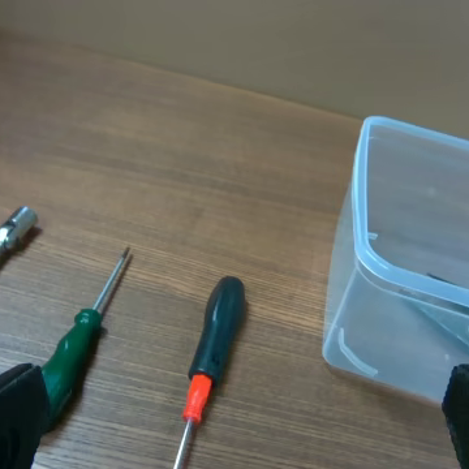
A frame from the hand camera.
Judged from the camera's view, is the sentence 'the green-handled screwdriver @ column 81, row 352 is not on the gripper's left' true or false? false
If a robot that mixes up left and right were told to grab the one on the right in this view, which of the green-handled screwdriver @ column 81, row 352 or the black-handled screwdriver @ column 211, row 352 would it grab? the green-handled screwdriver
